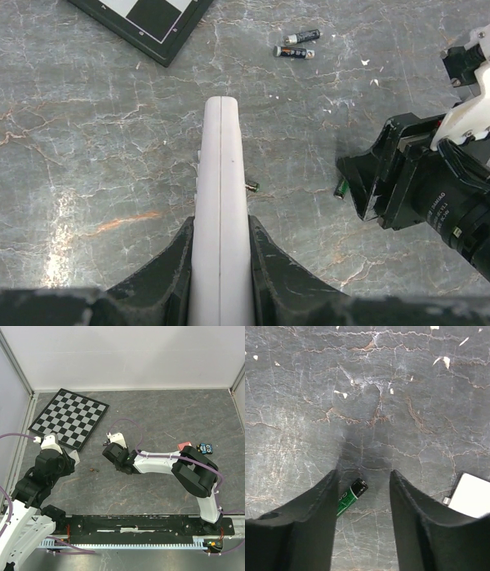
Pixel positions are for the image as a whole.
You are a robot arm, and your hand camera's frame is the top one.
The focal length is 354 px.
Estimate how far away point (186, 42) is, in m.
0.328
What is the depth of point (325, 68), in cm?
37.1
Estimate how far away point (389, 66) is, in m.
0.397
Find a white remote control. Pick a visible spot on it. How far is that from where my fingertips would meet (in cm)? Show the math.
Where the fingertips would meet: at (223, 224), depth ≈ 14.9 cm
White remote control: at (221, 155), depth ≈ 13.3 cm
Ahead = object depth - fingertip depth = 13.3 - 14.9 = -1.6 cm
Right of the fingertips ≈ -0.1 cm
Down from the fingertips ≈ -2.8 cm
Straight-line distance = √(ahead² + right² + down²) = √((-1.6)² + (-0.1)² + (-2.8)²) = 3.2 cm
